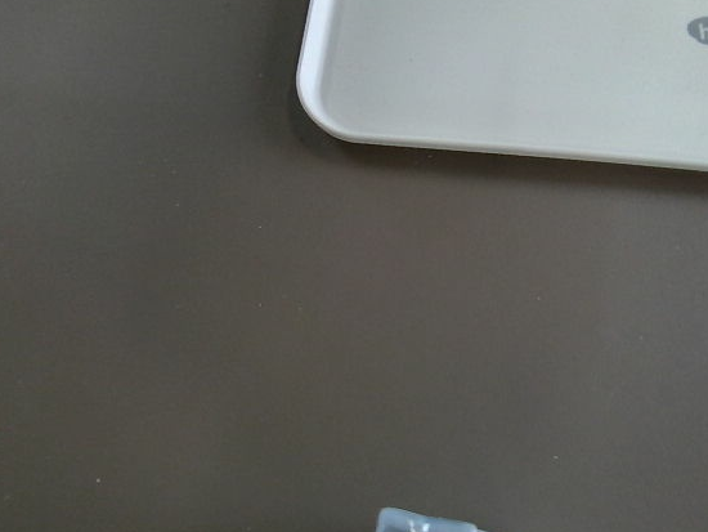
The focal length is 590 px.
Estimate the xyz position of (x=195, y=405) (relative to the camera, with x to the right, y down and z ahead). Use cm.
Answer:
(-7.4, 6.4, 27.6)

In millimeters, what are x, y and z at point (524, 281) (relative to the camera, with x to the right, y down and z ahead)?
(79, 7, 272)

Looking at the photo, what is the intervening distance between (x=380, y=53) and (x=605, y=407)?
8.02 inches

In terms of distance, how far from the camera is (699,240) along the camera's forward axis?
0.268 meters

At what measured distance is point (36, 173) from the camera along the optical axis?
31.8 cm

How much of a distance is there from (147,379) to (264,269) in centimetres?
7.5

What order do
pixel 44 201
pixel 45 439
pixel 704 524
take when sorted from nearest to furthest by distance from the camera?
pixel 704 524 < pixel 45 439 < pixel 44 201

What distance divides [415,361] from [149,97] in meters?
0.198

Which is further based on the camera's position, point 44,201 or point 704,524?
point 44,201

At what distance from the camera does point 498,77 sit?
0.980 feet

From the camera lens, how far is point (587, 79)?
0.961 feet

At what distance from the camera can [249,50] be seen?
1.057 ft

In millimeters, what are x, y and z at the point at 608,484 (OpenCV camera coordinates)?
(107, 92, 246)

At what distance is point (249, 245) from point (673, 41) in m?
0.232

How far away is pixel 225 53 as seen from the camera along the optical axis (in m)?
0.323

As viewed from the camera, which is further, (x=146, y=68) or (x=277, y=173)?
(x=146, y=68)

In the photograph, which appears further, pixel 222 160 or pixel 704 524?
pixel 222 160

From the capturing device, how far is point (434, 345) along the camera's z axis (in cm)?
27.0

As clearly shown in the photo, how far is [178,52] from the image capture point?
12.88 inches

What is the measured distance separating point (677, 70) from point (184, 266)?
25.9cm

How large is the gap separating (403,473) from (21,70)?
0.298 m

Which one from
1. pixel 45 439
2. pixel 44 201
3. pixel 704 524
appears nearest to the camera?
pixel 704 524

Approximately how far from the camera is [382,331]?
27.4 cm
